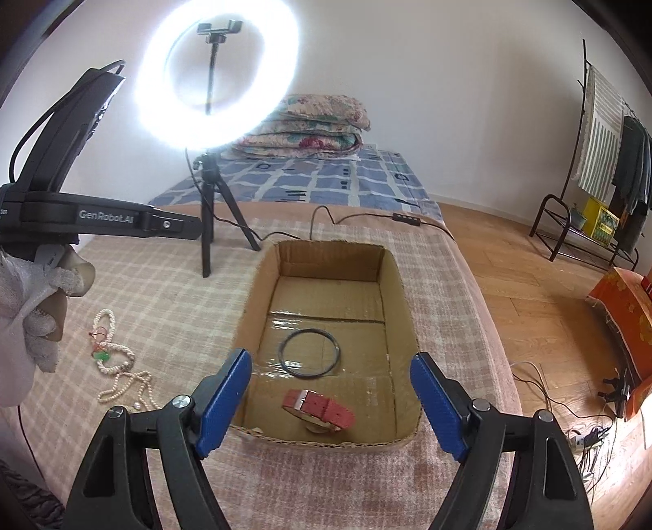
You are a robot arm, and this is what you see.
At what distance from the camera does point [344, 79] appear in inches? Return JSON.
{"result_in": 45.5}

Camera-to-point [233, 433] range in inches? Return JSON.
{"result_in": 8.2}

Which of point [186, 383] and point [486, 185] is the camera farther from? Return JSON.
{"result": "point [486, 185]"}

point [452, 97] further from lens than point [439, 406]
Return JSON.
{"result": true}

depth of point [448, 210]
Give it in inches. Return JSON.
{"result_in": 59.7}

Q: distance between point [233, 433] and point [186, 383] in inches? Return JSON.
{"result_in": 3.4}

